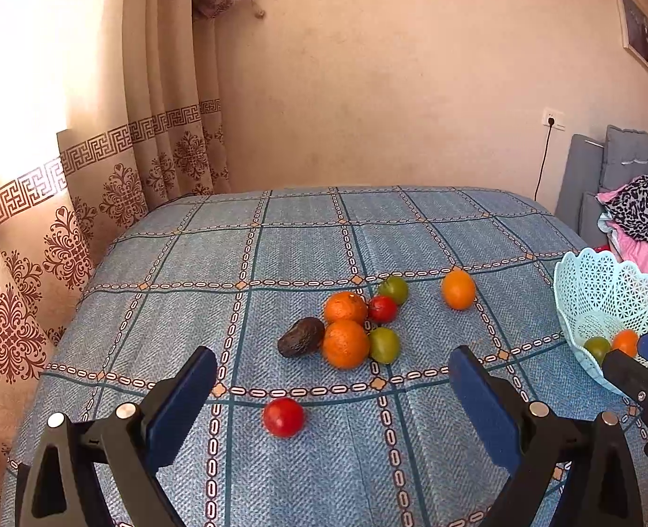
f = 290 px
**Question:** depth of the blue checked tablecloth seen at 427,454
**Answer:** 162 mm

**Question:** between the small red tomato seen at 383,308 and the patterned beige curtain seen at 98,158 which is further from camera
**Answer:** the patterned beige curtain

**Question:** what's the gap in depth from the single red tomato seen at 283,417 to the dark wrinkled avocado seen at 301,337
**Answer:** 44 mm

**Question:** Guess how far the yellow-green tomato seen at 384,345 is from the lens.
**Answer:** 223 mm

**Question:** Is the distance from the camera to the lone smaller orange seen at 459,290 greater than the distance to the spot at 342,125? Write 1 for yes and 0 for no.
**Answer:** 0

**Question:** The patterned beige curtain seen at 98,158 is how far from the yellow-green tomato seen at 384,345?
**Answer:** 574 mm

